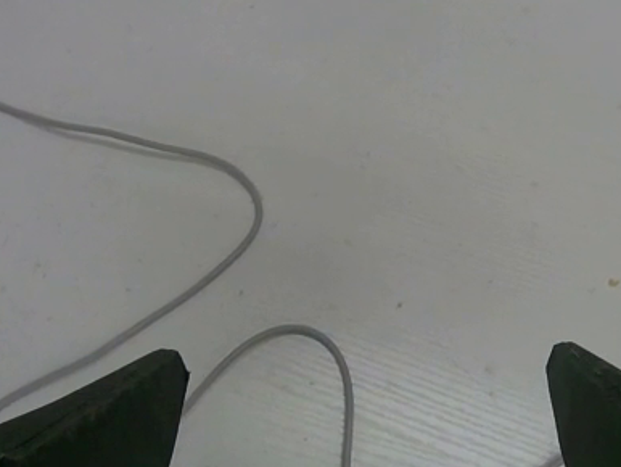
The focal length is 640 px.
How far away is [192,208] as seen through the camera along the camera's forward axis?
373 mm

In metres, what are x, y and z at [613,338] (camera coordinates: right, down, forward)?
(0.172, 0.060, 0.341)

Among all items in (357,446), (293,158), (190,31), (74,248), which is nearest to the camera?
(357,446)

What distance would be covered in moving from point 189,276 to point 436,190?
0.497ft

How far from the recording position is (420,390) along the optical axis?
13.00 inches

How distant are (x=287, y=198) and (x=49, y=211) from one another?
13.1 centimetres

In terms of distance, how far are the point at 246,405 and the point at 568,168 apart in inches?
9.49

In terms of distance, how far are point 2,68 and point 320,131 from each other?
0.19 metres

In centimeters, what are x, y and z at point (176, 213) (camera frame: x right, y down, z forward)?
(-7.5, -1.1, 37.2)

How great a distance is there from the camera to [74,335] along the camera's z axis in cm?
34.3

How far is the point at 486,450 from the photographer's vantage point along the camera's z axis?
1.040 feet

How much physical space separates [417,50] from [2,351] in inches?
11.86

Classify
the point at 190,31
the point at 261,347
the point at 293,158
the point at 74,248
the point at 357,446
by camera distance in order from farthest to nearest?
the point at 190,31
the point at 293,158
the point at 74,248
the point at 261,347
the point at 357,446

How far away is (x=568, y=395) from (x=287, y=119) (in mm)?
297

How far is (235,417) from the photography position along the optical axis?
12.78 inches

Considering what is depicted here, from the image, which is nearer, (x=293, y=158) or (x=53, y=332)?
(x=53, y=332)

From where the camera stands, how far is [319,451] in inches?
12.49

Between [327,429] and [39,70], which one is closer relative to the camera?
[327,429]

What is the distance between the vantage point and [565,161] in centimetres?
38.9

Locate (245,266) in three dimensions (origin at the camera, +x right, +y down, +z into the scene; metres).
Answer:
(-0.035, 0.019, 0.359)

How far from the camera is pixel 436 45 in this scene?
0.42 metres

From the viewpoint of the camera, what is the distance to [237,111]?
40.0 cm

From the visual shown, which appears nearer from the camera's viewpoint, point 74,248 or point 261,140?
point 74,248
